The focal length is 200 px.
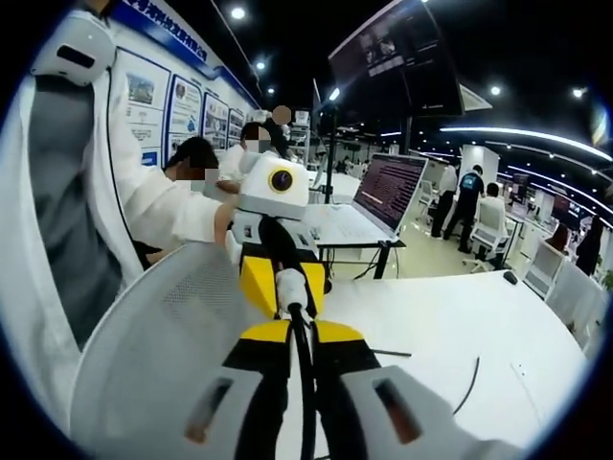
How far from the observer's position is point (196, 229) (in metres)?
0.26

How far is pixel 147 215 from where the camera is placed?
0.813 ft

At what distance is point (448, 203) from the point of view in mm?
2980

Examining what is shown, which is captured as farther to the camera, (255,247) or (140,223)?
(140,223)

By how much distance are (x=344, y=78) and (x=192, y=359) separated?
93.6cm

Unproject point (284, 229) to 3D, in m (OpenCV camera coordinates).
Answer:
(-0.022, -0.002, 0.207)

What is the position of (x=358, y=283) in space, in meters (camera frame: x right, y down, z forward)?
(0.158, 0.156, 0.579)

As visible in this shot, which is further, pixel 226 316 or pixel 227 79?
pixel 227 79

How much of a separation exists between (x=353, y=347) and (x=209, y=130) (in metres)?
2.78

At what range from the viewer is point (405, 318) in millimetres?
437

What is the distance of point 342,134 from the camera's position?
447.1 centimetres

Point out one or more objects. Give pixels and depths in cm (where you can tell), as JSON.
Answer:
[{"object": "gland", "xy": [289, 284], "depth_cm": 14.2}, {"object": "cable", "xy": [305, 375]}]

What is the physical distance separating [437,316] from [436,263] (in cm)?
231.7

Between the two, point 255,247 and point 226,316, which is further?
point 226,316

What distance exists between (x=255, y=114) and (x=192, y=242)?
14.721 ft

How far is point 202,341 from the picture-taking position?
223mm

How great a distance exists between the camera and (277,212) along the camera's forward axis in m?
0.22

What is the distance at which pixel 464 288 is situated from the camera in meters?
0.55
